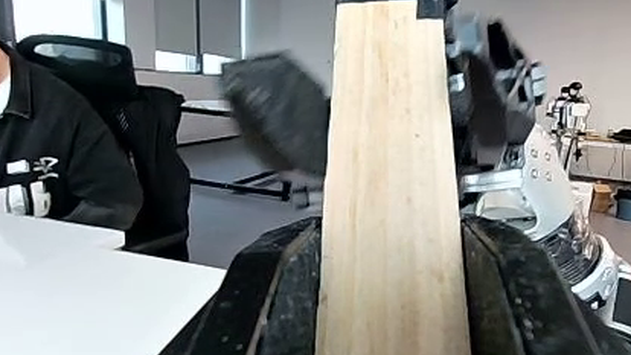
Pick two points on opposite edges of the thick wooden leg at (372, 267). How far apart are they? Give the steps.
True size ≈ 2.7 cm
Edges: (322, 267), (462, 267)
Apparent size = 462 − 322 = 140 px
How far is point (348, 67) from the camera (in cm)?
11.3
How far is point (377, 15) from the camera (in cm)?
12.2
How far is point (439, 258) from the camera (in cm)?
8.7
